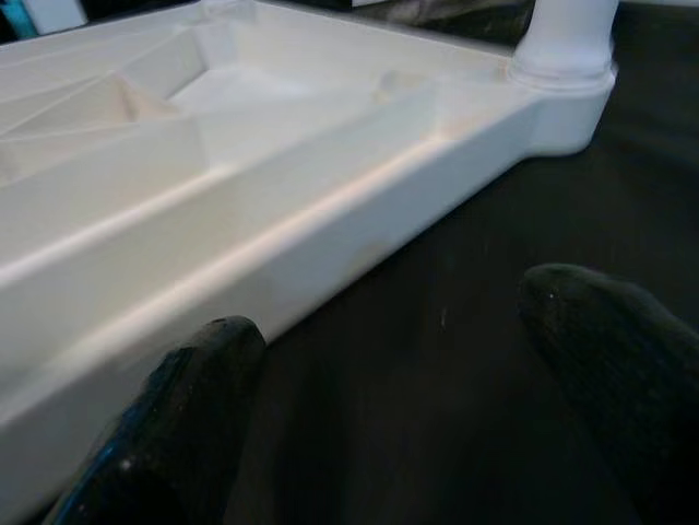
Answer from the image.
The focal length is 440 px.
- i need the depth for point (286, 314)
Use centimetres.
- The depth is 14.2 cm.
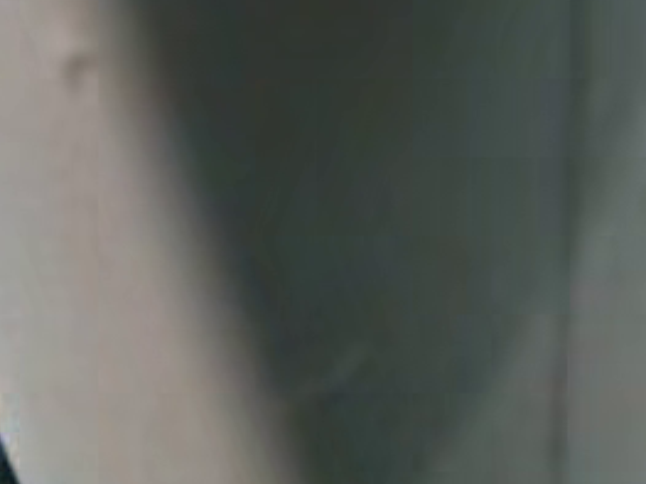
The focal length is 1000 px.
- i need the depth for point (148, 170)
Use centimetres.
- The depth is 4.9 cm.
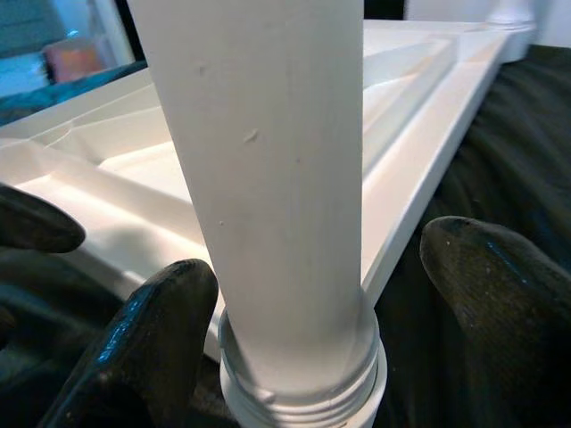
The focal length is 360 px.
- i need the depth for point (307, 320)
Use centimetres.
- The depth is 7.9 cm.
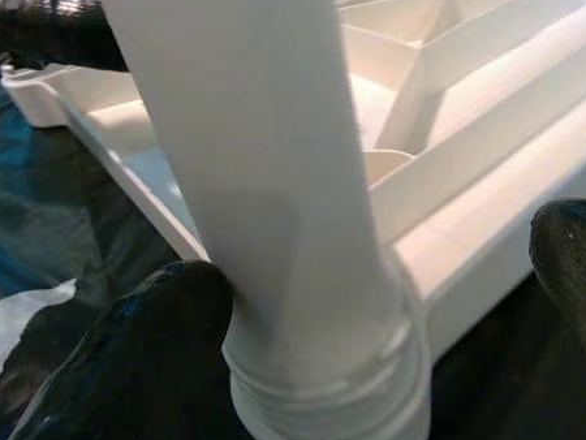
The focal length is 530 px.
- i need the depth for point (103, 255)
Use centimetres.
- The depth is 22.3 cm.
